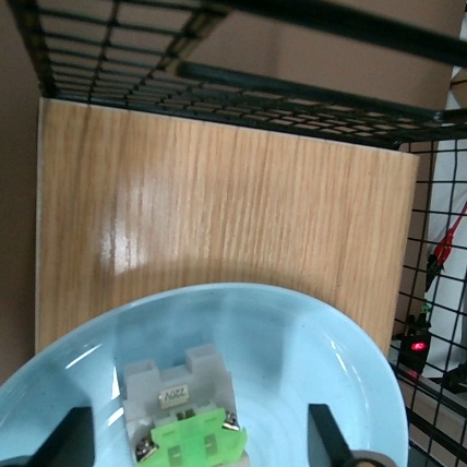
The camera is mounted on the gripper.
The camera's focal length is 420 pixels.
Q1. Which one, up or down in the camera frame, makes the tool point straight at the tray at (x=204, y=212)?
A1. Up

